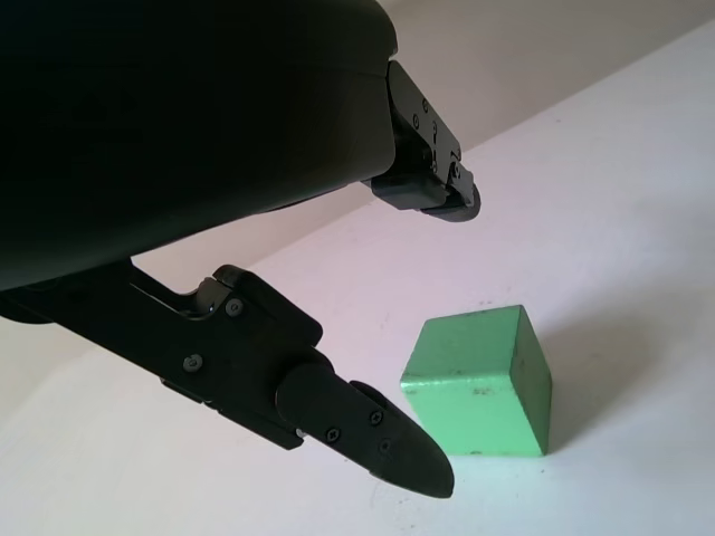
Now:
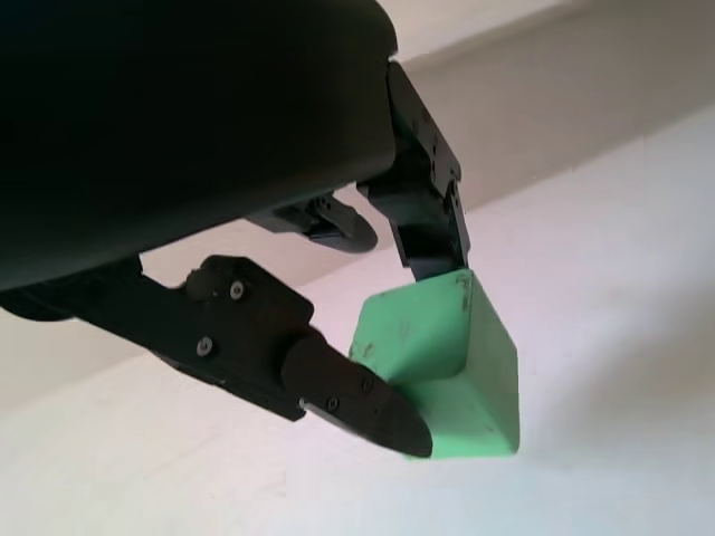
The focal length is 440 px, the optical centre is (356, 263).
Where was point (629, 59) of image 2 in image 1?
out of view
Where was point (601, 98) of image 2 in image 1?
out of view
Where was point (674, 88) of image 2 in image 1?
out of view
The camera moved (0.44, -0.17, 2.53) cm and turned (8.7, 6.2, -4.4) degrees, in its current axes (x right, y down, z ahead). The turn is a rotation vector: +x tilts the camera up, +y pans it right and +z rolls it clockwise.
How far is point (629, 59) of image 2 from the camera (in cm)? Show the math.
Match in image 1: out of view, so can't triangulate
Depth ≈ 44.6 cm
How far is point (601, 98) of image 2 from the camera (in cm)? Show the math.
Match in image 1: out of view, so can't triangulate
Depth ≈ 45.5 cm
